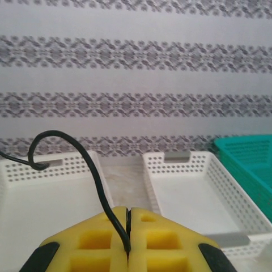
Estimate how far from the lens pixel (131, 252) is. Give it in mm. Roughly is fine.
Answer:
63
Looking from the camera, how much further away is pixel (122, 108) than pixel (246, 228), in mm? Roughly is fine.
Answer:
133
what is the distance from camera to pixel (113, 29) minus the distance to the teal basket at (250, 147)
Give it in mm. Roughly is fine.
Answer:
-194
